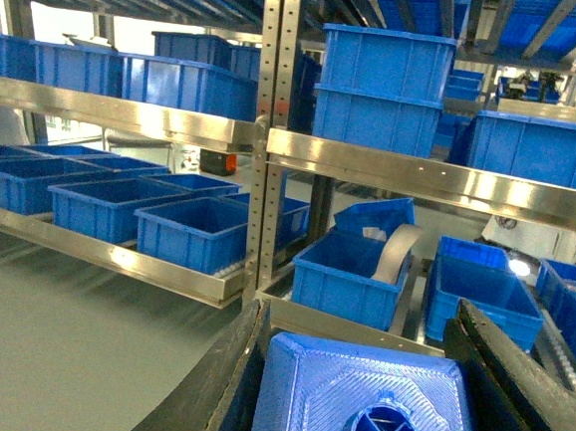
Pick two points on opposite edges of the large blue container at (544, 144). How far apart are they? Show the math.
Real size ≈ 15.8 cm
Edges: (537, 181), (549, 119)
Size in pixels = sqrt((549 - 537)^2 + (181 - 119)^2) = 63 px
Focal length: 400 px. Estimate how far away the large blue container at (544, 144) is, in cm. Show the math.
Depth = focal length * real size / size in pixels = 400 * 15.8 / 63 = 100.3 cm
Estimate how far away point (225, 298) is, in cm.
146.6
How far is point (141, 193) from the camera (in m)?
2.11
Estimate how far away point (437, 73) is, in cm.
107.1
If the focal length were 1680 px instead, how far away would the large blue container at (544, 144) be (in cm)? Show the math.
Depth = focal length * real size / size in pixels = 1680 * 15.8 / 63 = 421.3 cm
